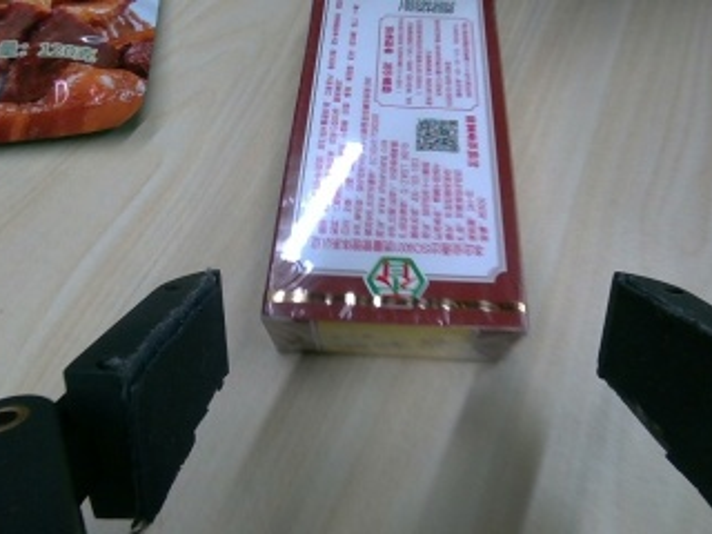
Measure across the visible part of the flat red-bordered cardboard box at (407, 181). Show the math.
Real span ≈ 5.7 cm
Endpoints: (283, 181), (512, 181)
Span in the image = 512 - 283 = 229 px
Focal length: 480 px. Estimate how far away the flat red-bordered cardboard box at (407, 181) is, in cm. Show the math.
Distance = focal length · real span / span in the image = 480 · 5.7 / 229 = 11.9 cm
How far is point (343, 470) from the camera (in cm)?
11.4
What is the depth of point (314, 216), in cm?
11.6
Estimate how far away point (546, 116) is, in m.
0.161
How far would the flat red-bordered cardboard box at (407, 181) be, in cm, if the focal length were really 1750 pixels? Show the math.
Distance = focal length · real span / span in the image = 1750 · 5.7 / 229 = 43.6 cm
